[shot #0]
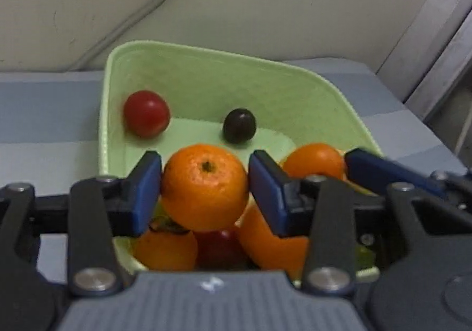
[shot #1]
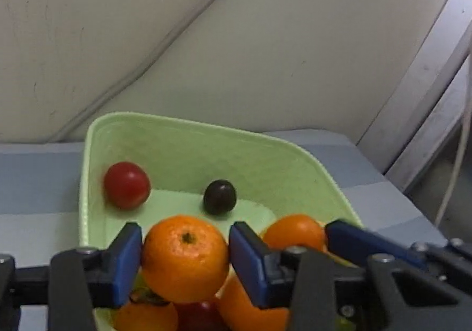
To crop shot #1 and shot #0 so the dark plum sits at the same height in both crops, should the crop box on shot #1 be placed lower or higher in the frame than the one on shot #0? lower
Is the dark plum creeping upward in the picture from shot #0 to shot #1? no
